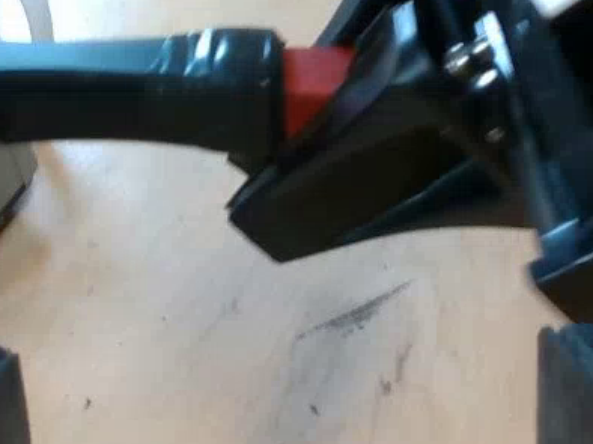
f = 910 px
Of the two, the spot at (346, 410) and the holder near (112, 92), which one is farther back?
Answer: The spot at (346, 410) lies farther out.
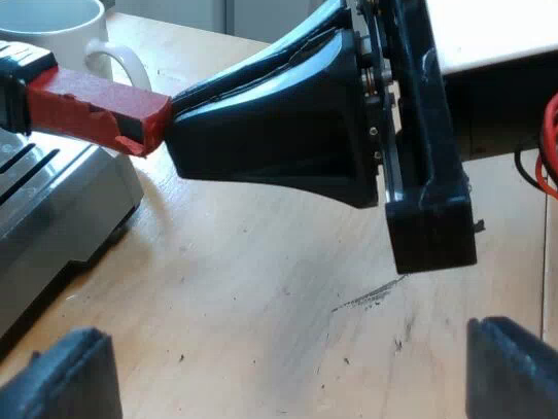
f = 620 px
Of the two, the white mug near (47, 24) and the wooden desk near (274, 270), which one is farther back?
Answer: The white mug lies farther out.
